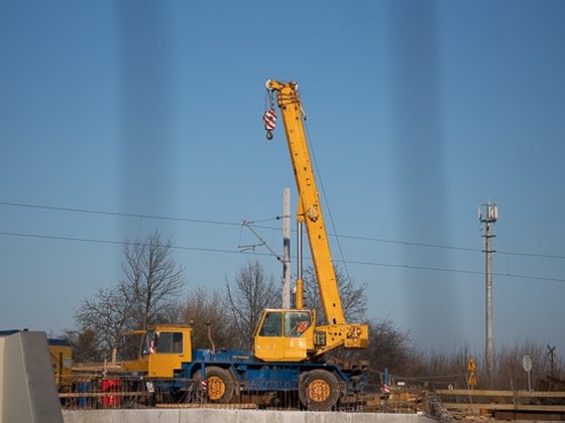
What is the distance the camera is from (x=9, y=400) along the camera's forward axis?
37.1ft

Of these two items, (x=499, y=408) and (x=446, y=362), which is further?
(x=446, y=362)

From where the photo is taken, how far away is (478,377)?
43021 millimetres

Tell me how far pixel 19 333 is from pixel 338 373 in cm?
1803

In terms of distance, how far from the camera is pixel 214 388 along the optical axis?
27659 millimetres

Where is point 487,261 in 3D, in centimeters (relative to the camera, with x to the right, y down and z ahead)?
(1146, 279, 4955)

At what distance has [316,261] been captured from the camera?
94.3ft

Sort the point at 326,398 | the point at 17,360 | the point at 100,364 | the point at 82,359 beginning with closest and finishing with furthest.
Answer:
the point at 17,360, the point at 326,398, the point at 100,364, the point at 82,359

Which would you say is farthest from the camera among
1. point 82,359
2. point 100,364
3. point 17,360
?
point 82,359

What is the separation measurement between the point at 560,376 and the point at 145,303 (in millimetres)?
20890

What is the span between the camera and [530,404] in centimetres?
3124

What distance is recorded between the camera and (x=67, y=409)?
24.3 meters

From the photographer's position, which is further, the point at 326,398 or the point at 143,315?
the point at 143,315

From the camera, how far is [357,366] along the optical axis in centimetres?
2934

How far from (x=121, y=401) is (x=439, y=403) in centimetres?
954

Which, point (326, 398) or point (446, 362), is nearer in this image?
point (326, 398)

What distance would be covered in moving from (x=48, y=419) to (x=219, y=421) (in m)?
14.1

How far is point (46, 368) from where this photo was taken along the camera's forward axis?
11.2 meters

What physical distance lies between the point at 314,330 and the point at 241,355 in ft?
8.31

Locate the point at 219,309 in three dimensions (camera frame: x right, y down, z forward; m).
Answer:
(-3.61, 5.63, 50.51)

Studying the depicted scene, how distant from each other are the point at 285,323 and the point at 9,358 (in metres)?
17.4

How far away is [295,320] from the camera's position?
2846 centimetres

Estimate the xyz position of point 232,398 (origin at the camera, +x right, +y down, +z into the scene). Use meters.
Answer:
(-1.58, 5.91, 27.92)
